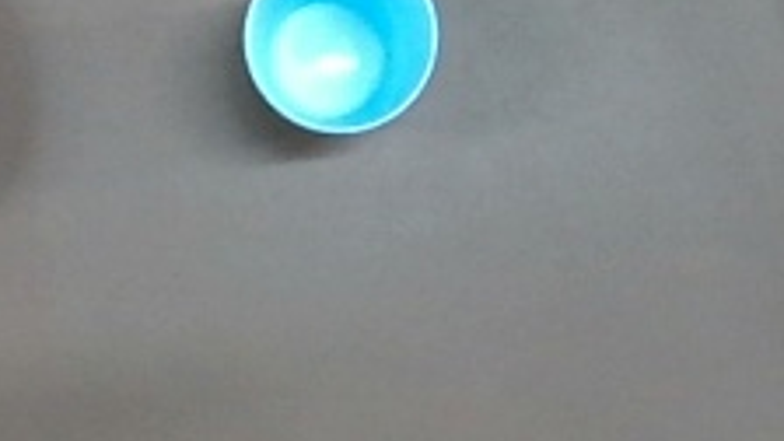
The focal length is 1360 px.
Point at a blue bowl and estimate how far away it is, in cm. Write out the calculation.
Position in the image: (341, 26)
Opposite edges: (246, 36), (435, 36)
Span in pixels = 435 - 246 = 189 px
Real span ≈ 8.0 cm
Distance = focal length * real span / span in pixels = 1360 * 8.0 / 189 = 57.6 cm
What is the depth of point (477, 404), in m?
0.626
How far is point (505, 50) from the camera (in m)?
0.622
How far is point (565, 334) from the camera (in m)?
0.624
